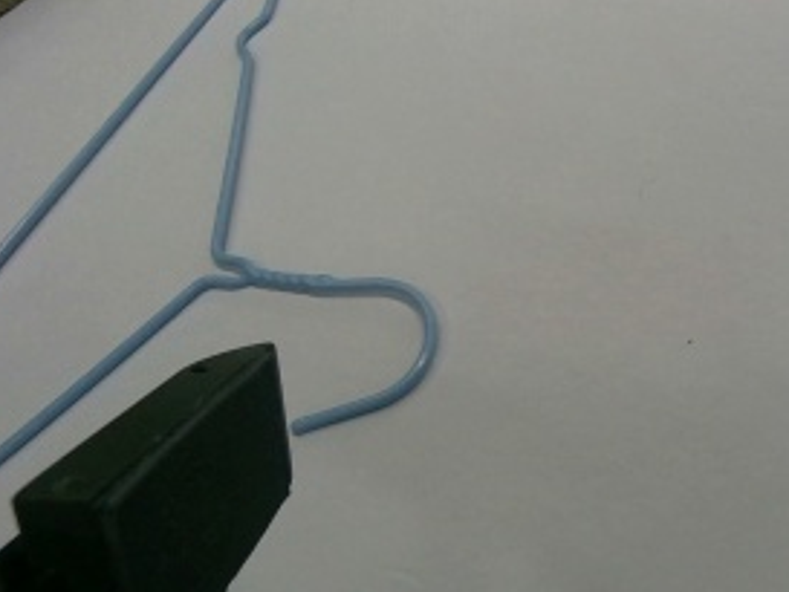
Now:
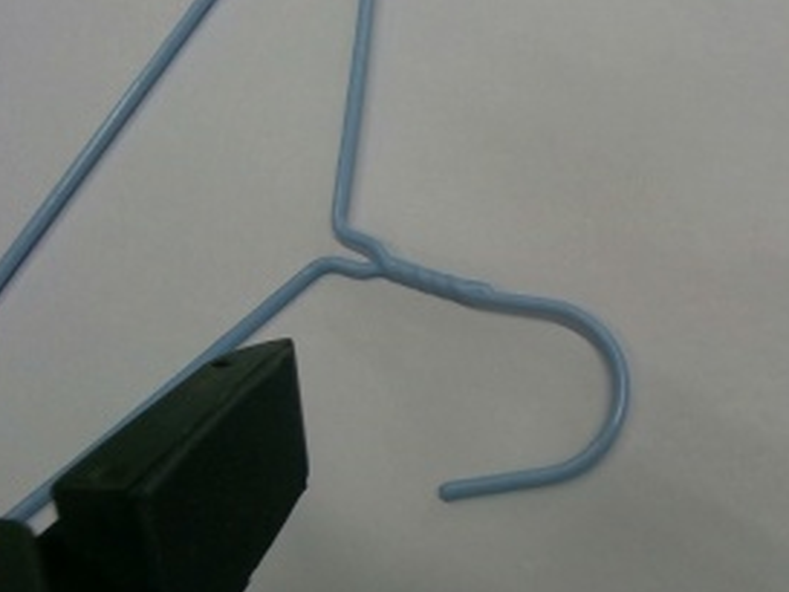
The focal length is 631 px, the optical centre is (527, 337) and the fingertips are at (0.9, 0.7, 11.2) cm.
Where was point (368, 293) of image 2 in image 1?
[239, 299]
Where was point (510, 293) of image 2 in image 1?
[345, 278]
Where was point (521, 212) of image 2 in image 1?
[356, 224]
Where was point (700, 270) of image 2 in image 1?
[491, 242]
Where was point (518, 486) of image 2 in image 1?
[352, 414]
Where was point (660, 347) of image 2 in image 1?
[461, 300]
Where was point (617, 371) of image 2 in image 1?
[427, 320]
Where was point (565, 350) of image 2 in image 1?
[389, 314]
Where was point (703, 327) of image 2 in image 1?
[494, 281]
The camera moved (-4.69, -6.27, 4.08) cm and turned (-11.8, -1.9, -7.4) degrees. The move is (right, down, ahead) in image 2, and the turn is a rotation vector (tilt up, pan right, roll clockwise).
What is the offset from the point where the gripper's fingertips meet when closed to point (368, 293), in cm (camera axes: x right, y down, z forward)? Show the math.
In image 1: (239, 299)
Lens distortion: small
With the camera's turn undone = (239, 299) rotated by (11.8, 1.9, 7.4) degrees = (269, 130)
Shift in y = 130 - 293 = -163 px
Pixels from centre = 130 - 337 = -207 px
Depth = (focal length * move down - pixels from centre * move ahead) / shift = (631 * (-6.27) - (-207) * 4.08) / (-163) = (-3956.37 - (-844.56)) / (-163) = -3111.81 / (-163) = 19.1 cm
Right of the camera = (x - centre x) * depth / focal length = (368 - 527) * 19.1 / 631 = -4.8 cm
Down from the camera = (y - centre y) * depth / focal length = (293 - 337) * 19.1 / 631 = -1.3 cm
From the fingertips = (right, down, depth) - fingertips = (-4.8, -1.3, 19.1) - (0.9, 0.7, 11.2) = (-5.7, -2.0, 7.9) cm
Is that point where the fingertips would close? no
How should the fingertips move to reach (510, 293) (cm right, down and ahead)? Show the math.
In image 1: (345, 278)
Lens distortion: small
With the camera's turn undone = (345, 278) rotated by (11.8, 1.9, 7.4) degrees = (378, 121)
Shift in y = 121 - 293 = -172 px
Pixels from centre = 121 - 337 = -216 px
Depth = (focal length * move down - pixels from centre * move ahead) / shift = (631 * (-6.27) - (-216) * 4.08) / (-172) = (-3956.37 - (-881.28)) / (-172) = -3075.09 / (-172) = 17.9 cm
Right of the camera = (x - centre x) * depth / focal length = (510 - 527) * 17.9 / 631 = -0.5 cm
Down from the camera = (y - centre y) * depth / focal length = (293 - 337) * 17.9 / 631 = -1.2 cm
From the fingertips = (right, down, depth) - fingertips = (-0.5, -1.2, 17.9) - (0.9, 0.7, 11.2) = (-1.4, -1.9, 6.7) cm
Is that point where the fingertips would close? no
